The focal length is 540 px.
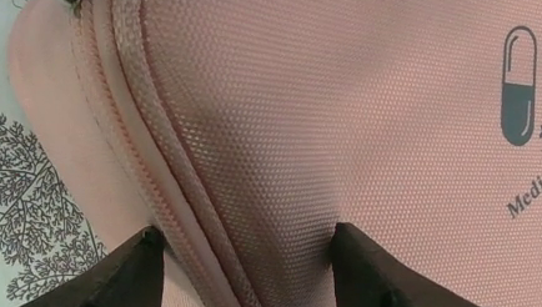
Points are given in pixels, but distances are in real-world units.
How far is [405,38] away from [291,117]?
47mm

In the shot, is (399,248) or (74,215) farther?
(74,215)

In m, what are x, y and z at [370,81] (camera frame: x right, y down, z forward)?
(0.026, -0.019, 0.144)

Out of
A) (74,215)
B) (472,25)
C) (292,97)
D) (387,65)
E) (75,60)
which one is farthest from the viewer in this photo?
(74,215)

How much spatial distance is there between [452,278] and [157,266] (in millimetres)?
90

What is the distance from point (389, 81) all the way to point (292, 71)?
0.111 feet

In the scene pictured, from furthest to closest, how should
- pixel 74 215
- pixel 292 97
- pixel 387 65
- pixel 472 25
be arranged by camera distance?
pixel 74 215, pixel 472 25, pixel 387 65, pixel 292 97

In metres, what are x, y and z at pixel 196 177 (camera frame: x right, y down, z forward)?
(-0.016, 0.005, 0.113)

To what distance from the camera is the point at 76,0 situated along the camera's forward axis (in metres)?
0.101

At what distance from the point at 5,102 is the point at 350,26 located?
11.7cm

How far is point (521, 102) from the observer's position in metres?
0.182

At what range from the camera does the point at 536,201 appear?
0.618 ft

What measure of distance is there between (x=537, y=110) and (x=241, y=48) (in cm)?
12.0

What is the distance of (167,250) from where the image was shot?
0.131 meters

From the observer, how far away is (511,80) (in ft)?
0.588

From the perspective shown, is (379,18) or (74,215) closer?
(379,18)

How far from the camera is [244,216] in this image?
120mm

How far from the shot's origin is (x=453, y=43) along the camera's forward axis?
6.46 inches

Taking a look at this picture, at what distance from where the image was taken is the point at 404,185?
15.2cm

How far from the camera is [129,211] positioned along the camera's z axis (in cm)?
13.5

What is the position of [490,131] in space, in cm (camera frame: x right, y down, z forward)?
(6.9, -0.7, 17.4)

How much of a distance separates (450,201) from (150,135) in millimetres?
98
